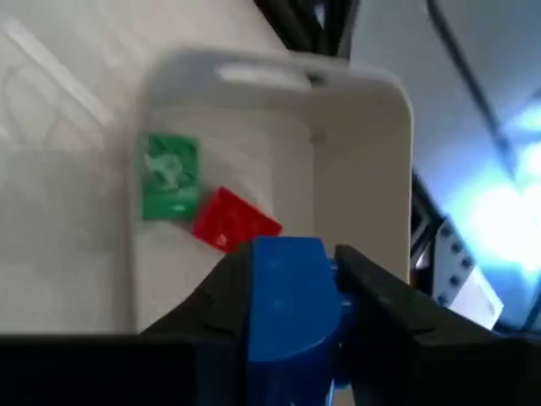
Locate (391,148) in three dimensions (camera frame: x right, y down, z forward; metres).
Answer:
(0.067, -0.031, 0.207)

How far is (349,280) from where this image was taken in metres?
0.086

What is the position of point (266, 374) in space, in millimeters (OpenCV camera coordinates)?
(-1, 29, 62)

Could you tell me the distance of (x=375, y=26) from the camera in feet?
0.989

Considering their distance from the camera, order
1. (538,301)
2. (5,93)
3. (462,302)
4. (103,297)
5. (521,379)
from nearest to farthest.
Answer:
(521,379) → (5,93) → (103,297) → (462,302) → (538,301)

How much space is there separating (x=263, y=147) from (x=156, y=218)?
86 millimetres

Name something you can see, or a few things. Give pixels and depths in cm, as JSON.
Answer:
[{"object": "blue block", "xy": [289, 307], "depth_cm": 7.4}, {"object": "green block", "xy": [170, 176], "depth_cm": 20.9}, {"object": "red block", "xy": [229, 220], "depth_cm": 22.2}]

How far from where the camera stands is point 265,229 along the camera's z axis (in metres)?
0.232

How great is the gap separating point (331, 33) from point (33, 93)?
0.600ft

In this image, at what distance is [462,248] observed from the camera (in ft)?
1.081

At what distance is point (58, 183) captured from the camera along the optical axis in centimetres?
19.1

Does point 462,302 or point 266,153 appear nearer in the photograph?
point 266,153

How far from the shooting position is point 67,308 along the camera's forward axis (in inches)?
7.73

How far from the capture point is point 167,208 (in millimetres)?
210

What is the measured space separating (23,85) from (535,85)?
237.8 centimetres

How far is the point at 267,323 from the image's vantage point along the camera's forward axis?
69 mm

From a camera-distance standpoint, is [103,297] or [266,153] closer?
[103,297]

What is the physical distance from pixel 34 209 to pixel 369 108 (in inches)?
7.51
